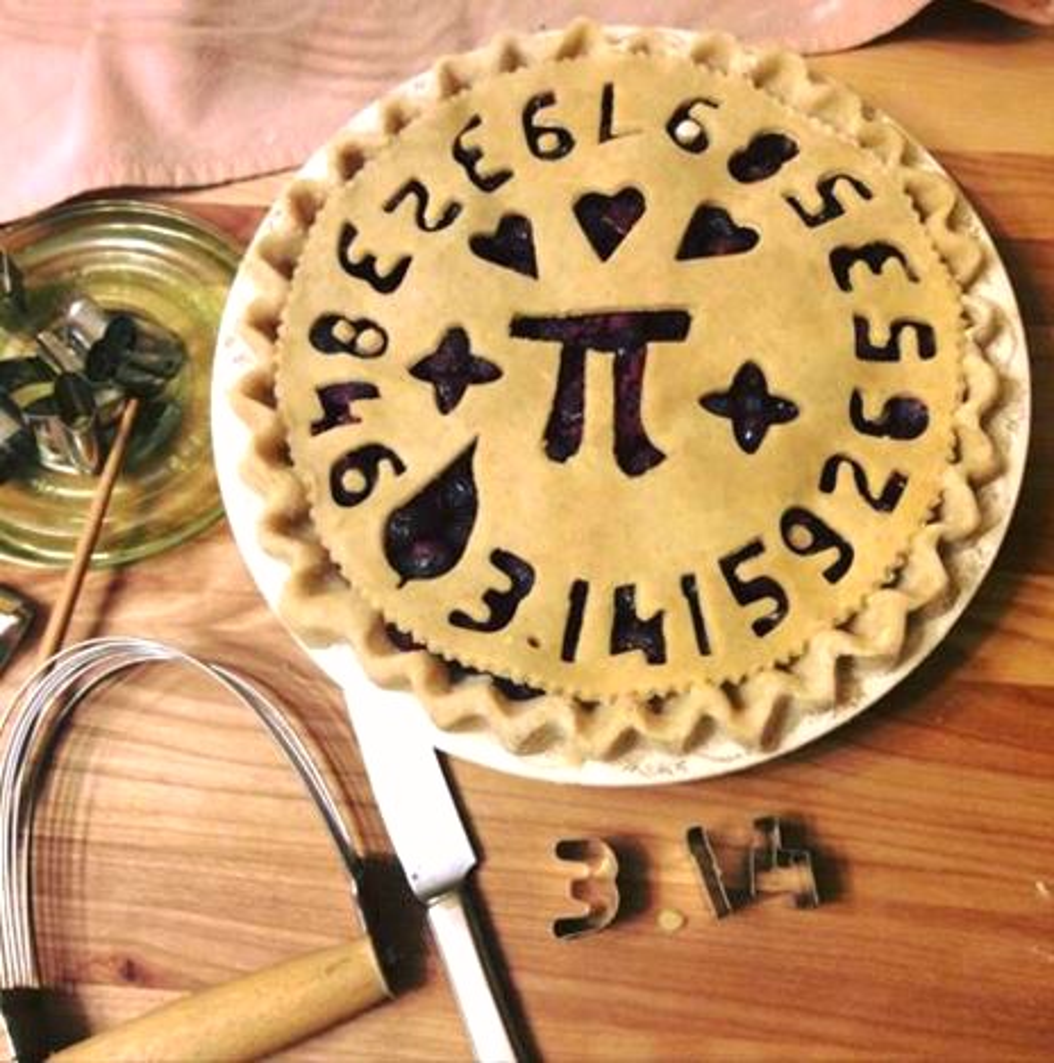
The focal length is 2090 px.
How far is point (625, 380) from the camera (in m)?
0.685
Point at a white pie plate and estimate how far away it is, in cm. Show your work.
Pixel: (709, 750)
Edges: (253, 573), (996, 553)
Span in pixels = √((996 - 253)² + (573 - 553)²) = 743 px
True span ≈ 24.2 cm
Depth = focal length · true span / span in pixels = 2090 · 24.2 / 743 = 68.1 cm
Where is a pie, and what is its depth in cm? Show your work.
Pixel: (618, 391)
Edges: (257, 432), (980, 344)
Span in pixels = √((980 - 257)² + (432 - 344)²) = 728 px
True span ≈ 23.9 cm
Depth = focal length · true span / span in pixels = 2090 · 23.9 / 728 = 68.6 cm
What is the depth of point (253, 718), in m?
0.711
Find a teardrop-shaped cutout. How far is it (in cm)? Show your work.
Pixel: (435, 523)
Edges: (403, 582), (473, 441)
Span in pixels = √((473 - 403)² + (582 - 441)²) = 157 px
True span ≈ 5.1 cm
Depth = focal length · true span / span in pixels = 2090 · 5.1 / 157 = 67.9 cm
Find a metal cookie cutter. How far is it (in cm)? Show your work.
Pixel: (589, 886)
Edges: (587, 932), (591, 839)
Span in pixels = √((591 - 587)² + (932 - 839)²) = 93 px
True span ≈ 3.1 cm
Depth = focal length · true span / span in pixels = 2090 · 3.1 / 93 = 69.7 cm
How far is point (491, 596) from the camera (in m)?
0.666
